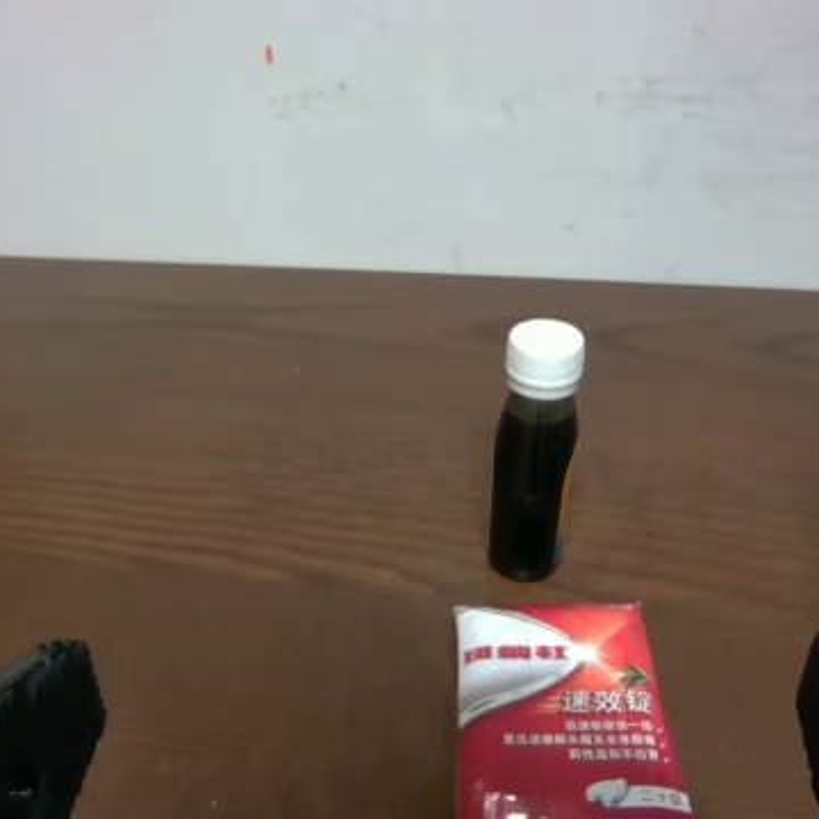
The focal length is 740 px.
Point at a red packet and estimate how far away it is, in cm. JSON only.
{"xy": [567, 706], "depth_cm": 23.6}
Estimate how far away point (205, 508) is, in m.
0.376
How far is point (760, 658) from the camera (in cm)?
29.5
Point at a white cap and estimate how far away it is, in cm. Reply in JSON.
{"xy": [544, 356], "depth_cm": 27.6}
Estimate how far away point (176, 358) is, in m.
0.507
